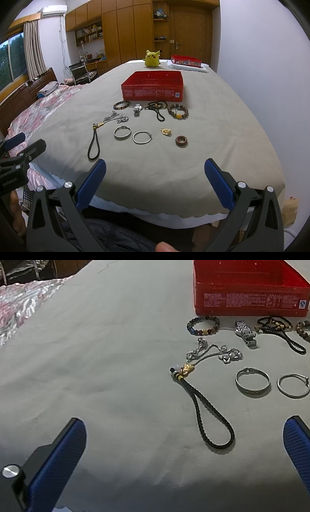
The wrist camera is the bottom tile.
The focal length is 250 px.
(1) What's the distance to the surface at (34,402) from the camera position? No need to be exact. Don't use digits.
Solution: thirty-three centimetres
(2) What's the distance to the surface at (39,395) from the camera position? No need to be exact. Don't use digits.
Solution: thirty-four centimetres
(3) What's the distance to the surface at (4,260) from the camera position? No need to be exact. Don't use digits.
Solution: two hundred six centimetres
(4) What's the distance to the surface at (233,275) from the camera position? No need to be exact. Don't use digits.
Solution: sixty centimetres
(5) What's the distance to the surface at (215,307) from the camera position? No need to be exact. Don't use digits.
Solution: forty-five centimetres
